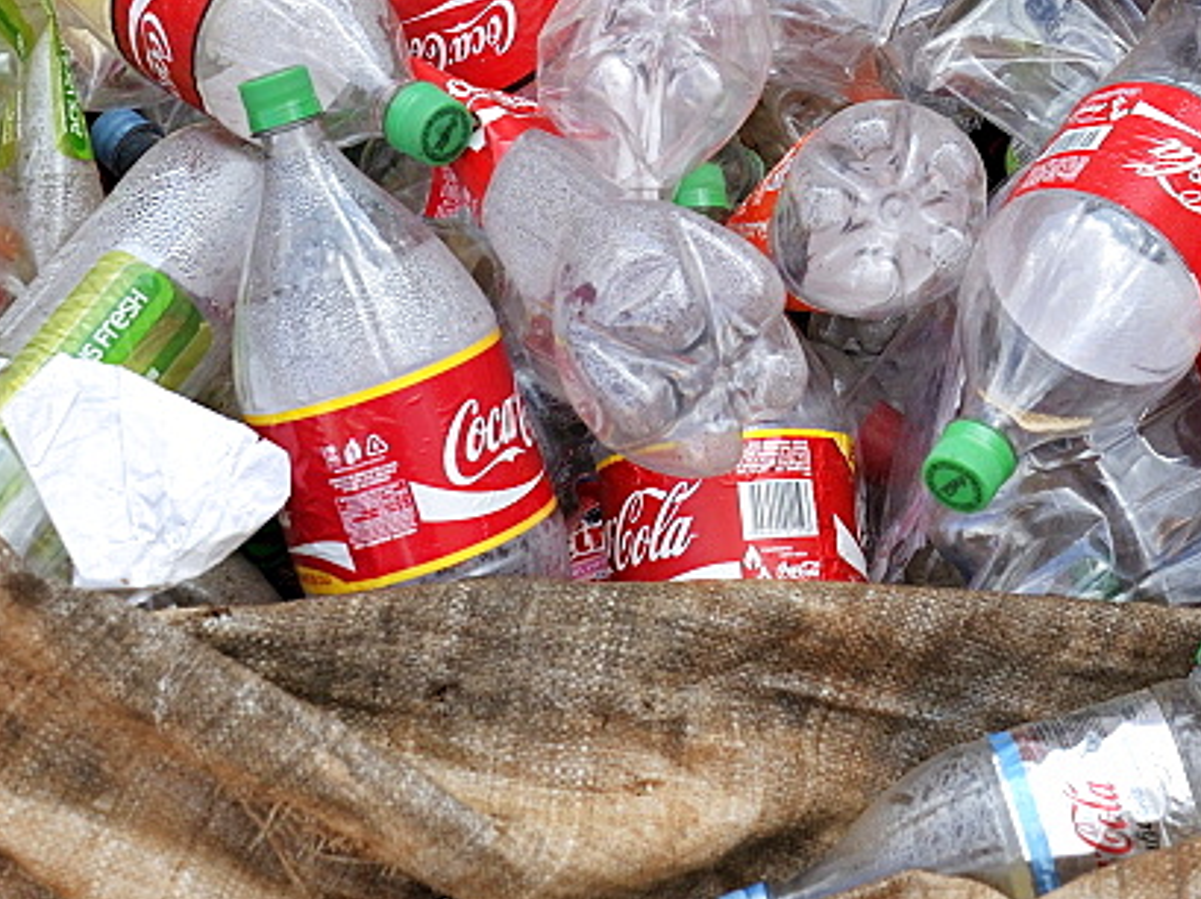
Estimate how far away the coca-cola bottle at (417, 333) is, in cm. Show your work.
Opposite edges: (275, 70), (444, 576)
Physical size ≈ 38.7 cm
Size in the image = √((444 - 275)² + (576 - 70)²) = 533 px
Focal length ≈ 2360 px
Depth = focal length · physical size / size in the image = 2360 · 38.7 / 533 = 171.4 cm
